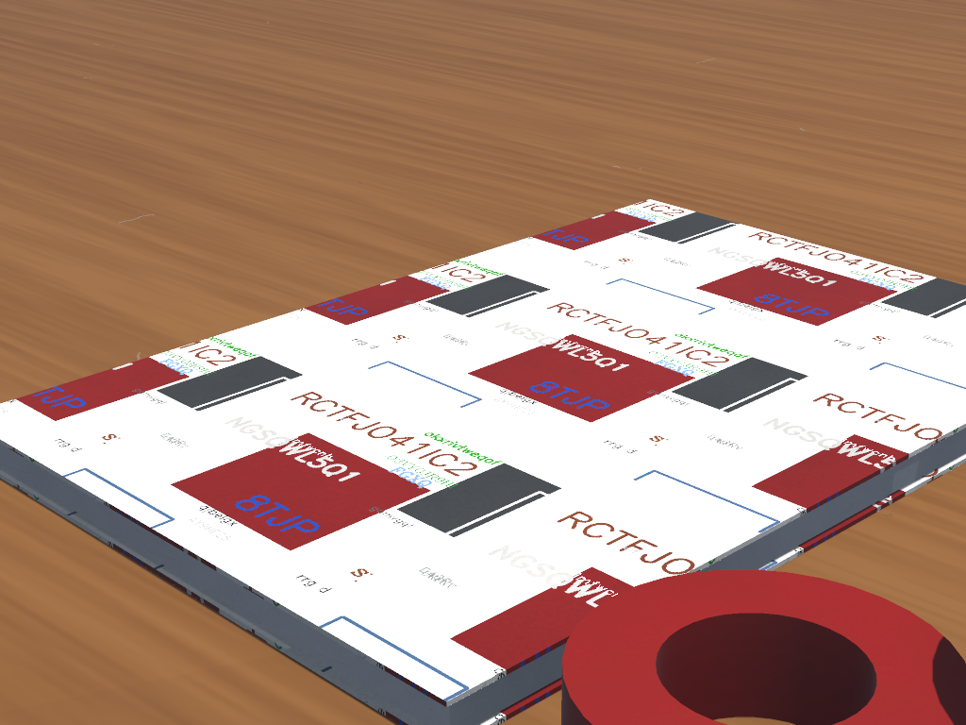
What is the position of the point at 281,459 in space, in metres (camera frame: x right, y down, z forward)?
(-0.040, 0.019, 0.343)

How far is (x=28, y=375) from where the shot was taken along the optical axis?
40.8 centimetres

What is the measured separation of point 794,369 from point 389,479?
0.102m

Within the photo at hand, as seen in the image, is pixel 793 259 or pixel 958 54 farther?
pixel 958 54

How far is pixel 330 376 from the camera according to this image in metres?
0.382

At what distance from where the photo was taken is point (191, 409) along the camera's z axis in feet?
1.199

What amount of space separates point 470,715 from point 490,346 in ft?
0.458

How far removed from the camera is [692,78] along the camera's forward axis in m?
0.685

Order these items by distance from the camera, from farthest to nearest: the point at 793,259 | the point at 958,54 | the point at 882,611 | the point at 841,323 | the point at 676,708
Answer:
the point at 958,54 → the point at 793,259 → the point at 841,323 → the point at 882,611 → the point at 676,708

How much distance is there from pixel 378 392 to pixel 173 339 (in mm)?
78

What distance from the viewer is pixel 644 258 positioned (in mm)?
455

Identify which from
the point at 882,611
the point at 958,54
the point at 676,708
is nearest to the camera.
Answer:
the point at 676,708

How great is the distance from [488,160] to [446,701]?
33.5cm

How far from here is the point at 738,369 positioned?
38.4cm

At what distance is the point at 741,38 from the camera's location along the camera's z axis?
75.6cm

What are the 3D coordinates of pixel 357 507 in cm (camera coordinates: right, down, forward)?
(-2.3, 2.7, 32.3)

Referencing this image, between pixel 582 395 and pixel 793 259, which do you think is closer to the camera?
pixel 582 395

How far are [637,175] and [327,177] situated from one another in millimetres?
100

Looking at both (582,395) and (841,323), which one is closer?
(582,395)

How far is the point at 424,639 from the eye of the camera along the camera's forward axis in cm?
28.0

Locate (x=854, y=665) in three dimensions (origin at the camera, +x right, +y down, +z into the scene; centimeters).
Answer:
(5.6, 4.6, 26.1)

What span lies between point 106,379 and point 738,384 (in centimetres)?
13.8

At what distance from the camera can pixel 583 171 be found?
0.565 m
